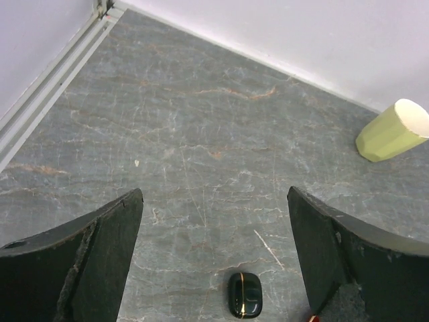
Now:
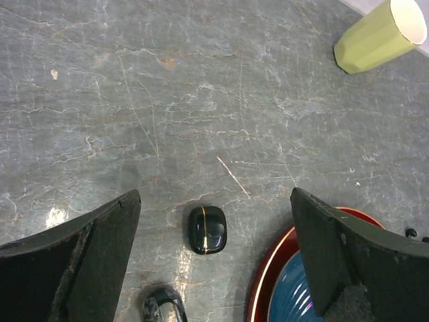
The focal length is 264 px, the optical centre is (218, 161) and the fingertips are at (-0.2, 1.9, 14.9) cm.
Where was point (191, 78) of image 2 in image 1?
[233, 166]
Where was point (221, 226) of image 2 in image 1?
[257, 291]
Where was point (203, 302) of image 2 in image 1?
out of view
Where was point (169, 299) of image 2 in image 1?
out of view
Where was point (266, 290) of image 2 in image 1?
out of view
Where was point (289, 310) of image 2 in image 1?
out of view
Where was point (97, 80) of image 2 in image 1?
[164, 167]
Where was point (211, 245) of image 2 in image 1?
[248, 309]
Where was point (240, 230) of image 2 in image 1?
[276, 300]
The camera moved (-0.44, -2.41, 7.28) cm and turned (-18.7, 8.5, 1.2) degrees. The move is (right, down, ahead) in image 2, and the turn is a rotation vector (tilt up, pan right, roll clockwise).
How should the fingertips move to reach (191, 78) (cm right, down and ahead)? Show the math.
Same point in image 1: (233, 166)
Lens distortion: small
With the camera's turn undone = (233, 166) rotated by (18.7, -8.5, -1.2) degrees = (192, 77)
Shift in x = 192 − 191 = 1 px, too small to triangulate
Depth ≈ 33.9 cm
Right of the camera = (x − centre x) × depth / focal length = (191 − 218) × 33.9 / 264 = -3.5 cm
Down from the camera = (y − centre y) × depth / focal length = (78 − 161) × 33.9 / 264 = -10.7 cm
Offset = (right, down, depth) − fingertips = (-3.5, -10.7, 33.9) − (-0.2, 1.9, 14.9) = (-3.3, -12.6, 19.0) cm
Would the fingertips close on that exact spot? no
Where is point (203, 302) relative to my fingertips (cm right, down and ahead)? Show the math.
Same point in image 1: out of view, so can't triangulate
Depth ≈ 29.5 cm
Right of the camera = (x − centre x) × depth / focal length = (203 − 218) × 29.5 / 264 = -1.7 cm
Down from the camera = (y − centre y) × depth / focal length = (302 − 161) × 29.5 / 264 = 15.8 cm
Offset = (right, down, depth) − fingertips = (-1.7, 15.8, 29.5) − (-0.2, 1.9, 14.9) = (-1.5, 13.9, 14.6) cm
Would the fingertips close on that exact spot? no
